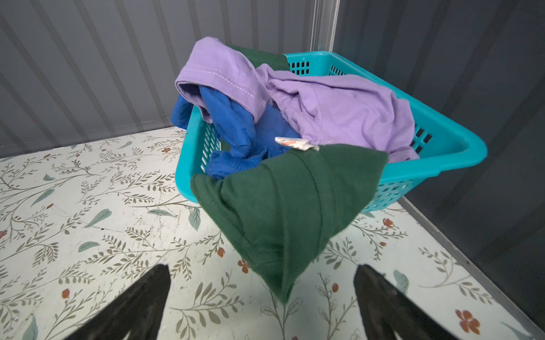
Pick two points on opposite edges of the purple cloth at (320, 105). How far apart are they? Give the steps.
Physical size ≈ 24.4 cm
Edges: (181, 69), (414, 130)
Size in the image = √((414 − 181)² + (130 − 69)²) = 241 px
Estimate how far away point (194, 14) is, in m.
0.34
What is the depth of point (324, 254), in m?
0.21
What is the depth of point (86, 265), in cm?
20.9
